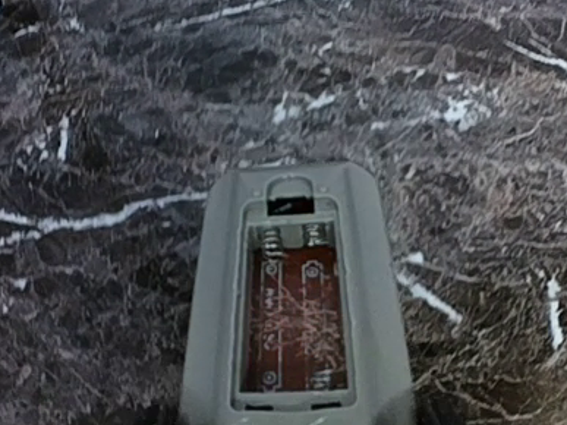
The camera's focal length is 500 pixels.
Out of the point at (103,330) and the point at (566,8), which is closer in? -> point at (103,330)
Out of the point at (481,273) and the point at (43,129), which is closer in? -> point at (481,273)
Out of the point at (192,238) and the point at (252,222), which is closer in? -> point at (252,222)
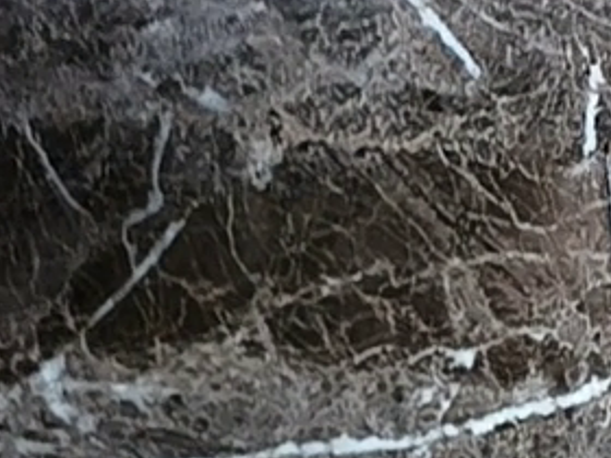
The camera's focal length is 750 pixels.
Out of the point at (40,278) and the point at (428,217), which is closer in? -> point at (40,278)
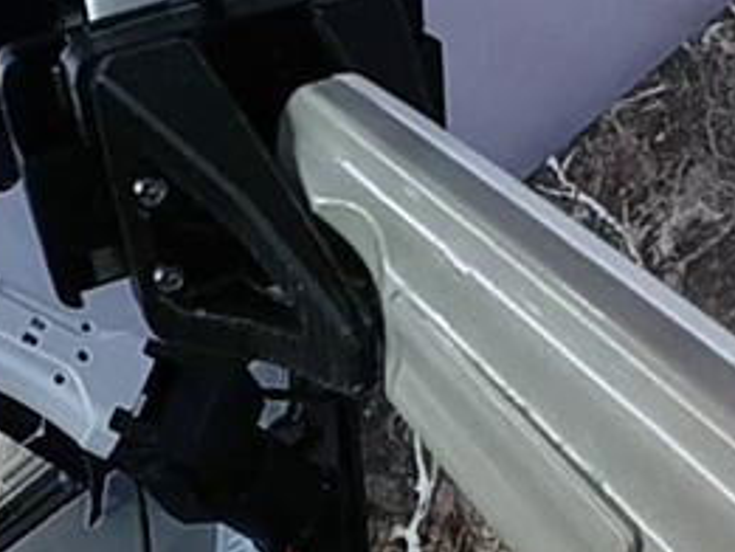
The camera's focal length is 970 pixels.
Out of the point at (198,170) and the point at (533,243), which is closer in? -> point at (533,243)
